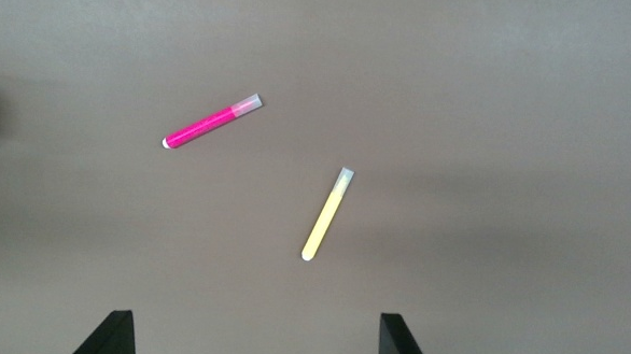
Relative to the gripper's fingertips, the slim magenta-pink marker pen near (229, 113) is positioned 5.8 centimeters to the left, 9.0 centimeters up and 35.7 centimeters forward.
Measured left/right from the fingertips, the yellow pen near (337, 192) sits 7.6 centimeters to the right.
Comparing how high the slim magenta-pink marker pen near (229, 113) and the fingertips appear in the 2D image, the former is higher.
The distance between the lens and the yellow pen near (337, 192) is 53.0 centimeters.
